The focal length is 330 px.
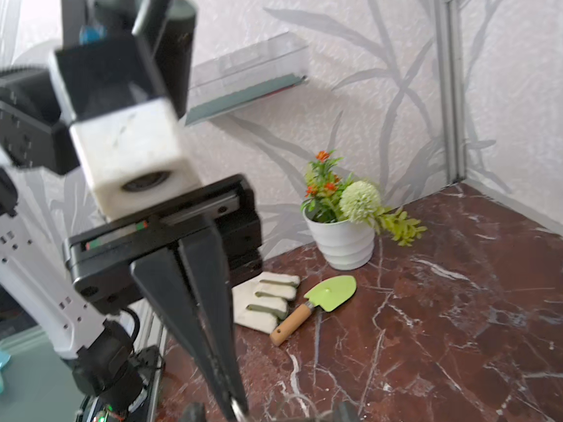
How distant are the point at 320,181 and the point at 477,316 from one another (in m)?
0.314

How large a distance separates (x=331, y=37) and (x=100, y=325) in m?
0.640

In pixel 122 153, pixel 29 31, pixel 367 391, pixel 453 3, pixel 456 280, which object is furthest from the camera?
pixel 453 3

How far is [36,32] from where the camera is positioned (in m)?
0.591

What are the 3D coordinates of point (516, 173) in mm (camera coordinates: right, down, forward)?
(451, -65, 669)

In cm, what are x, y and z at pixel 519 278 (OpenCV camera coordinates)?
(35.7, 9.7, 51.7)

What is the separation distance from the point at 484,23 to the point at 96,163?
2.423ft

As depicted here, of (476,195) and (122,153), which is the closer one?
(122,153)

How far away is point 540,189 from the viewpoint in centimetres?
62.6

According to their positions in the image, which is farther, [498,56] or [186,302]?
[498,56]

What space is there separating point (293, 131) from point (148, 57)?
2.141 ft

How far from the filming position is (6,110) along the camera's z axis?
8.37 inches

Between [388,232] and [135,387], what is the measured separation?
546 millimetres

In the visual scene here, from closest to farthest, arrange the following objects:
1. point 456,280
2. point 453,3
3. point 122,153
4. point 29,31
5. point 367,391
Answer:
point 122,153 < point 367,391 < point 456,280 < point 29,31 < point 453,3

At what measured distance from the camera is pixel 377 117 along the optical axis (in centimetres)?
76.6

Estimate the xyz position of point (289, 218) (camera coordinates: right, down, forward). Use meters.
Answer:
(0.016, 0.019, 0.826)

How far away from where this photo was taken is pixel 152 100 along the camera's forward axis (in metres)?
0.102

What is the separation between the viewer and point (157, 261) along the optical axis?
0.155 m

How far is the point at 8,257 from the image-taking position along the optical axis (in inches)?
14.96

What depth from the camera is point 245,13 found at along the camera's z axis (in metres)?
0.642

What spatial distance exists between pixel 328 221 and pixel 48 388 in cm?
63.2

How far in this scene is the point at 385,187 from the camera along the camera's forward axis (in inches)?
33.03

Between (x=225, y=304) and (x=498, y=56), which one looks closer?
(x=225, y=304)
